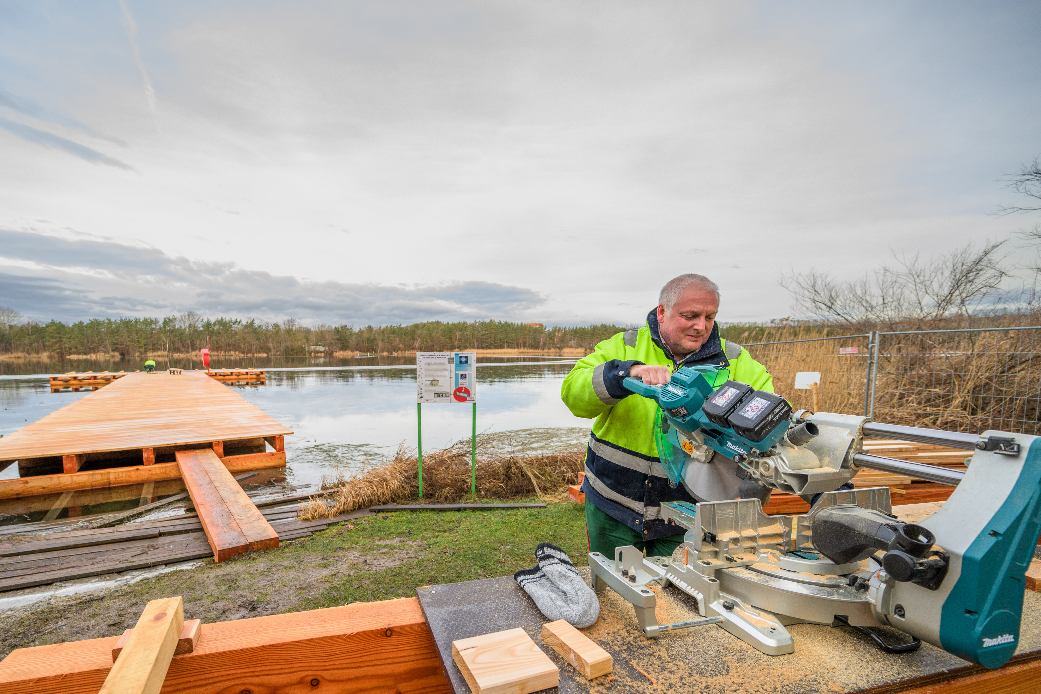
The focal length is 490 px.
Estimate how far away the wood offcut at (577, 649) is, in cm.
101.4
